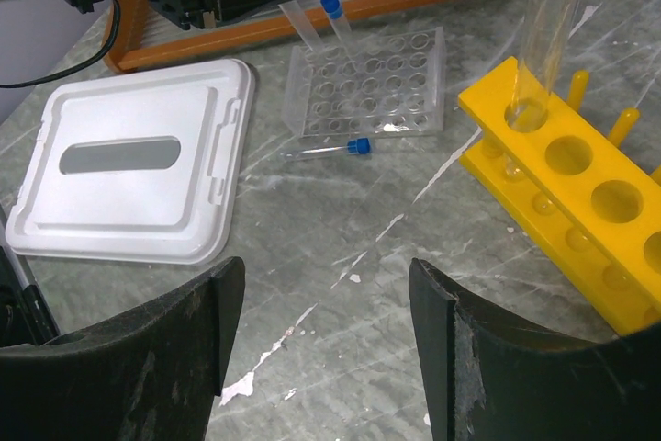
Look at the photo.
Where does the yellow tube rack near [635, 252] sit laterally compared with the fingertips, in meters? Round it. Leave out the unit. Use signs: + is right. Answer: 0.14
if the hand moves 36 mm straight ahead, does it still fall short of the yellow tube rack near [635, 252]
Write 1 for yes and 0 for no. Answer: 0
